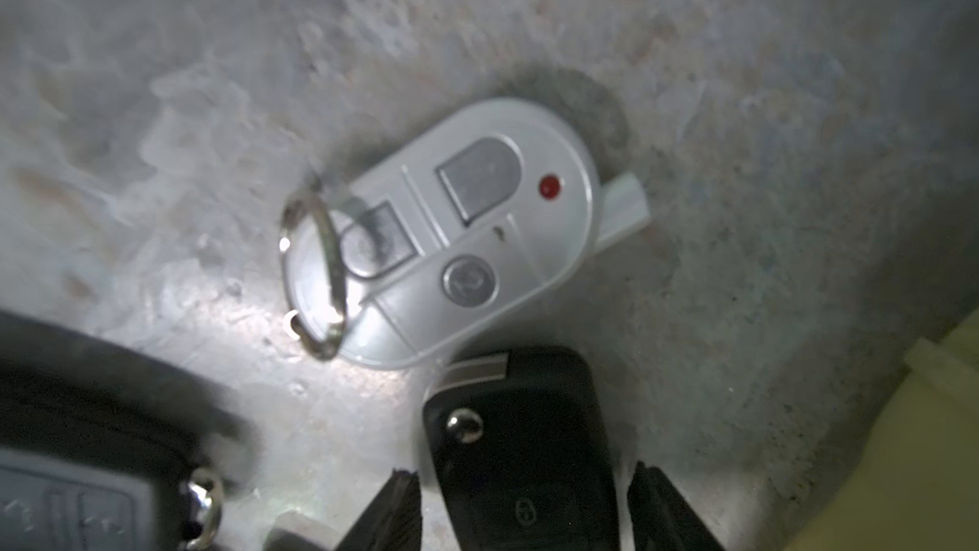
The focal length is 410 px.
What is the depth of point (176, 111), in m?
0.072
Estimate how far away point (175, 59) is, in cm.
6.9
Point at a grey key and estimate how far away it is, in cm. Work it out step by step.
Pixel: (481, 172)
Edge pixels: (450, 196), (516, 153)
Span in pixels = √((516 − 450)² + (196 − 153)²) = 79 px
Real span ≈ 1.3 cm
Distance from the camera = focal length × real span ÷ span in pixels = 410 × 1.3 ÷ 79 = 6.7 cm
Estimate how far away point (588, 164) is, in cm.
7.1
